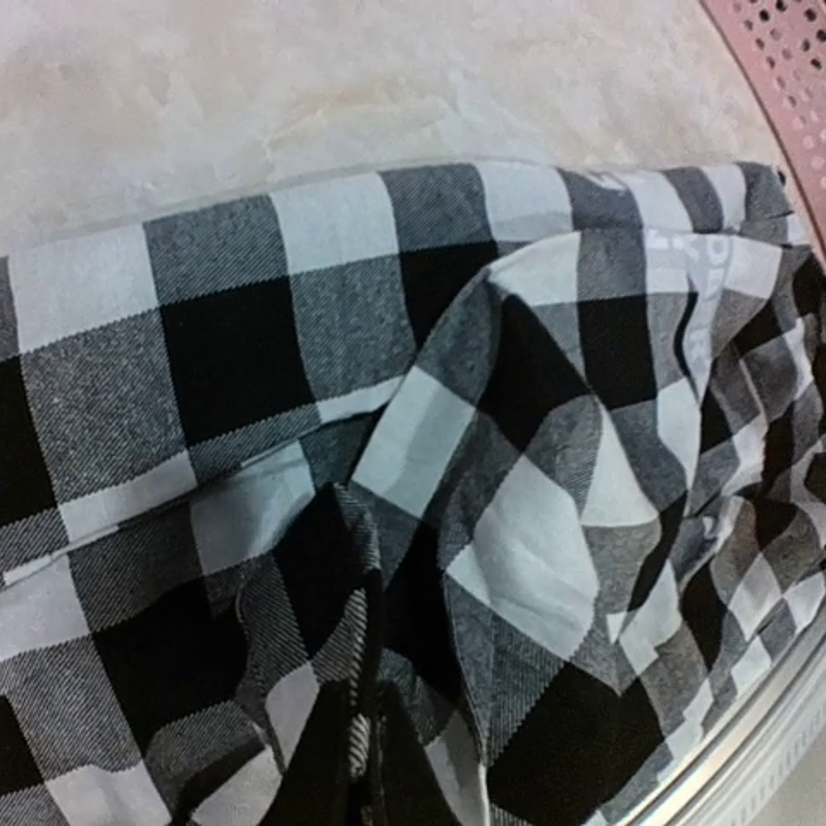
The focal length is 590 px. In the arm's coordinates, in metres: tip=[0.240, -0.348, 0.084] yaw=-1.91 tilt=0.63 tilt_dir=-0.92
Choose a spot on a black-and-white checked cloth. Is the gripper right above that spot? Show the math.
Black-and-white checked cloth: at (374, 498)
Going straight down, the gripper lands at: (283, 626)
Error right in the image ≈ 0.028 m
Error up in the image ≈ 0.032 m
Image right, in the arm's axes = (cos(yaw), sin(yaw)) = (cos(-1.91), sin(-1.91)) = (-0.333, -0.943)
Image up, in the arm's axes = (-sin(yaw), cos(yaw)) = (0.943, -0.333)
Move = error right × image right + error up × image up = 0.028 × (-0.333, -0.943) + 0.032 × (0.943, -0.333) = (0.021, -0.037) m
New position = tip + move = (0.240, -0.348) + (0.021, -0.037) = (0.261, -0.385) m
Distance to move = √(0.021² + (-0.037)²) = 0.043 m
Lined up (within 0.02 m)? 0.043 ≥ 0.02, so no
